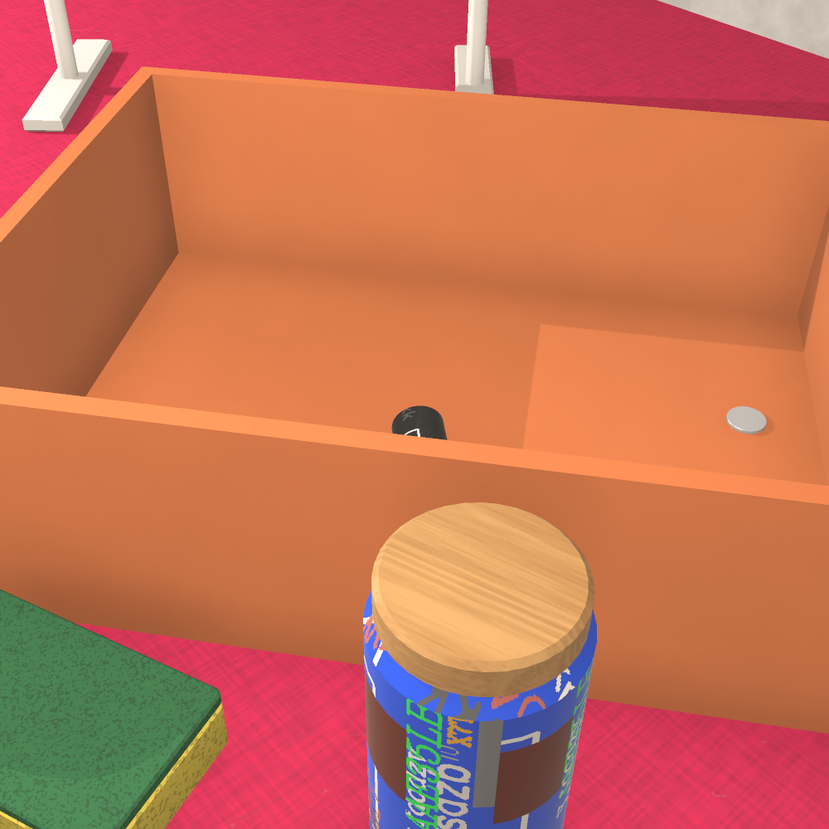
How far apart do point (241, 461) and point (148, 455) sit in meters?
0.04

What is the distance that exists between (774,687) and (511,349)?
258 mm

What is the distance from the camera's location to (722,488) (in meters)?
0.36

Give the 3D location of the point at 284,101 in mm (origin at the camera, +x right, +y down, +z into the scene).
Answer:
(-73, -176, 612)

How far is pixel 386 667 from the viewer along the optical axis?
307mm

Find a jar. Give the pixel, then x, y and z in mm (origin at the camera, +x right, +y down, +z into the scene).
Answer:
(476,670), at (16, 68, 287)

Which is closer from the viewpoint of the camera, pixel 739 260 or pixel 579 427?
pixel 579 427

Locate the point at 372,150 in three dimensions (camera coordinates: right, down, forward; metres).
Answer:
(-0.024, -0.151, 0.622)

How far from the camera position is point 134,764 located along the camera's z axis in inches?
14.82

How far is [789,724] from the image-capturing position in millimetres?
426

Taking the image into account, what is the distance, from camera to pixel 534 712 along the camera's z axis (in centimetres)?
29.9

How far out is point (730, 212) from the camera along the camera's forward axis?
608 mm

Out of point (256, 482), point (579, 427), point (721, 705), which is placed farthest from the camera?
point (579, 427)

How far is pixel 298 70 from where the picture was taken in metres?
0.92

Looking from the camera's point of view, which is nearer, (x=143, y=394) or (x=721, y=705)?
(x=721, y=705)

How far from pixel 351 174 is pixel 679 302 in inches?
8.23

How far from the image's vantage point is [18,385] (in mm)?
504

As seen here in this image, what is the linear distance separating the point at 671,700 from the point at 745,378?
227 millimetres
